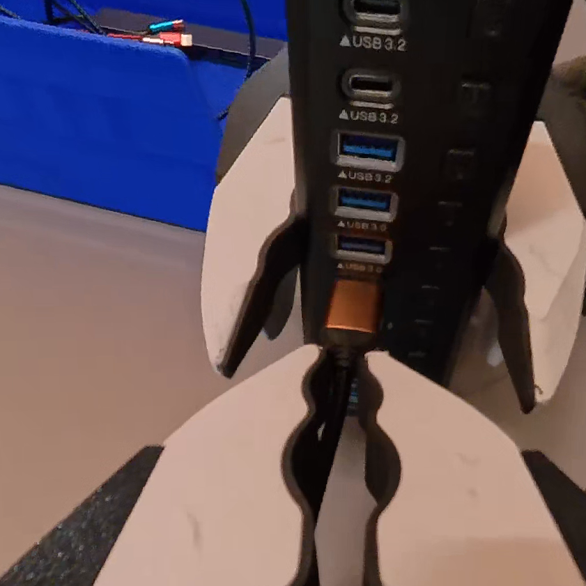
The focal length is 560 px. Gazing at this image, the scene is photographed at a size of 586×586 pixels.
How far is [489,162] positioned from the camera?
4.92 inches

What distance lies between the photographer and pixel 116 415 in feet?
0.817

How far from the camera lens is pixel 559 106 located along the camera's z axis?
0.177 meters

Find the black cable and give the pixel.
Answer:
(341, 380)

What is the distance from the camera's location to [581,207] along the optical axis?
0.150m

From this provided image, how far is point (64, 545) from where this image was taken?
7.4cm

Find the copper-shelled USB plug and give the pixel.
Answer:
[352,306]

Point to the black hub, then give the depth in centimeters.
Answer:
(440, 58), 11.5 centimeters

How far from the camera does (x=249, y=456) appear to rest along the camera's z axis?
0.293 ft

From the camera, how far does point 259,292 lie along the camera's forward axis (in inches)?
5.60
